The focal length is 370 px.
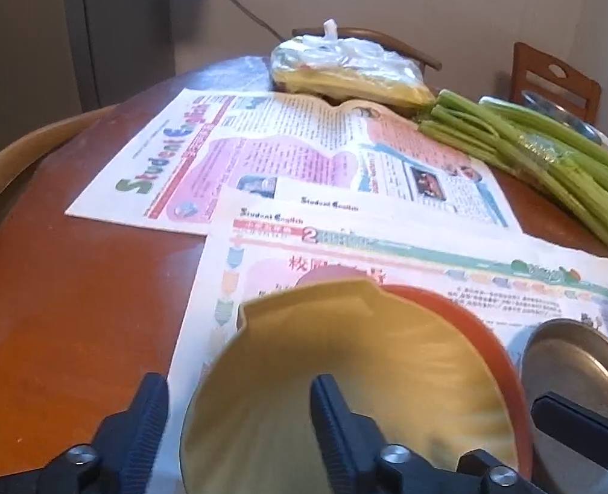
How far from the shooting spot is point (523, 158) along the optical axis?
0.368 meters

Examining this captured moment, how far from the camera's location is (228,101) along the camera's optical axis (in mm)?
402

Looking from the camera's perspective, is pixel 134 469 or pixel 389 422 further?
pixel 389 422

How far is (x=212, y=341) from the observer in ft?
0.587

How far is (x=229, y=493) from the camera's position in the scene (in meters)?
0.097

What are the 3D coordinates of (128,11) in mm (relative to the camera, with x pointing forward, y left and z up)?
(739, 411, 622)

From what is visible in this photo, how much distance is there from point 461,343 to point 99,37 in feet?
2.832

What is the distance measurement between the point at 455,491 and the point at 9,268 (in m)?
0.266

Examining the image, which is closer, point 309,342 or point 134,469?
point 134,469

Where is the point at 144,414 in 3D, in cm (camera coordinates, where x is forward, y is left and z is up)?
(8.5, 4.2, -4.4)

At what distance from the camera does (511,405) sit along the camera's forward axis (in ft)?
0.501

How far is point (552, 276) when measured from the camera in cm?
26.6

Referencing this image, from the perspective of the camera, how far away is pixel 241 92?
42.8 cm

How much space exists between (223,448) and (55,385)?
0.336 feet

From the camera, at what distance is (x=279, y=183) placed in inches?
11.12

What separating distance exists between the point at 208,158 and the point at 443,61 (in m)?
1.231

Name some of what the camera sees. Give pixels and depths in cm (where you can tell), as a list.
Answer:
- yellow shell plate (347,386)
- newspaper (431,248): 25.9 cm
- round table (57,308): 17.7 cm

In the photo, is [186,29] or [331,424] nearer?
[331,424]
